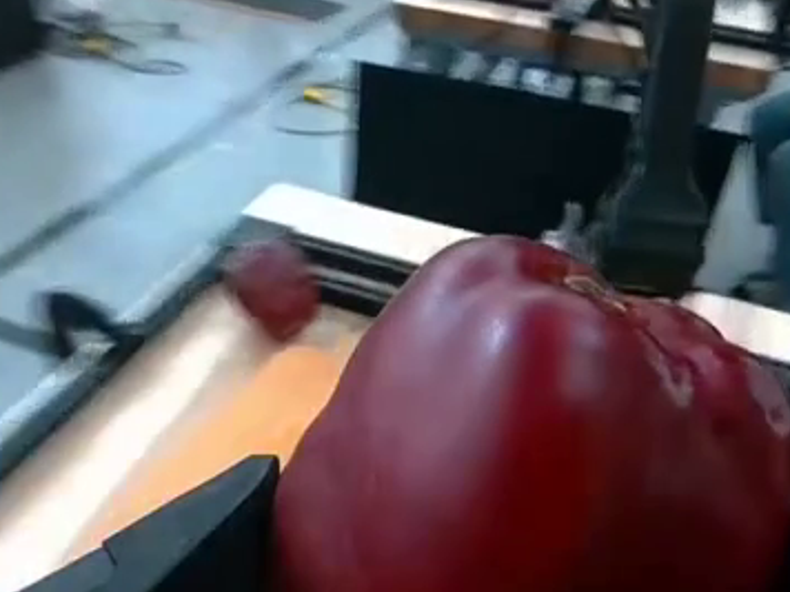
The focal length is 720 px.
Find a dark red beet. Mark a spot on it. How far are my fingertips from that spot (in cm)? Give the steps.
Where the fingertips would meet: pixel (499, 493), depth ~ 11.0 cm
Dark red beet: pixel (529, 495), depth ~ 7.2 cm
Ahead = object depth - fingertip depth = 7.2 - 11.0 = -3.8 cm
Right of the fingertips ~ 0.0 cm
Down from the fingertips ~ -0.6 cm
Total distance = sqrt(ahead**2 + right**2 + down**2) = sqrt((-3.8)**2 + 0.0**2 + (-0.6)**2) = 3.8 cm
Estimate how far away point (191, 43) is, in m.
3.57
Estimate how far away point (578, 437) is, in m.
0.07
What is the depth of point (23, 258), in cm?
213.1
